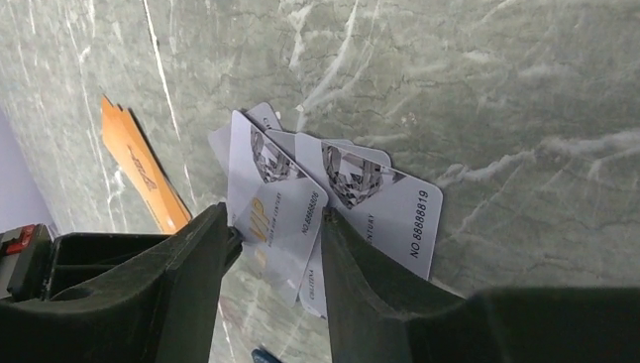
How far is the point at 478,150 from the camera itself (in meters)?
0.107

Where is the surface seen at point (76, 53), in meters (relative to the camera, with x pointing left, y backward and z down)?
(0.159, -0.264, -0.083)

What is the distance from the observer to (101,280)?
81mm

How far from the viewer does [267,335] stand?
0.252 meters

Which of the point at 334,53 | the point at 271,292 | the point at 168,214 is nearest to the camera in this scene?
the point at 334,53

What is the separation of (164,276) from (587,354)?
7.1 cm

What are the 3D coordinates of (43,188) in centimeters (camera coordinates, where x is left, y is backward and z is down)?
(41.1, -60.8, 1.1)

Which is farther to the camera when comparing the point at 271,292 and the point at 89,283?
the point at 271,292

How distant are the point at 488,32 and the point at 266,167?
99 millimetres

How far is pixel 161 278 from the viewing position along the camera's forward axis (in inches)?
3.22

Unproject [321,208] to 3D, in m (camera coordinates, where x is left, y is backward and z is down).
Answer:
(0.000, -0.158, 0.010)

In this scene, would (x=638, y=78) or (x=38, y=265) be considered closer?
(x=638, y=78)

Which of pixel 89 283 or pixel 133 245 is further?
pixel 133 245

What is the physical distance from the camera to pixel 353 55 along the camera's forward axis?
11.9 centimetres

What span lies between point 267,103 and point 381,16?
0.059 metres

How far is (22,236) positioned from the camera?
166 mm

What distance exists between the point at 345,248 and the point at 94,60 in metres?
0.224

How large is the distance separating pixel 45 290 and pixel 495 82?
6.41 inches

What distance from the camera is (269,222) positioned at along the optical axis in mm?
187

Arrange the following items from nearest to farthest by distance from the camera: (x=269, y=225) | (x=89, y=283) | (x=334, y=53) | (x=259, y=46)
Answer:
1. (x=89, y=283)
2. (x=334, y=53)
3. (x=259, y=46)
4. (x=269, y=225)

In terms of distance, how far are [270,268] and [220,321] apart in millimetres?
120

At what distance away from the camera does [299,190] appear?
0.532 ft

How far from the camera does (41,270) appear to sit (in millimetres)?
158
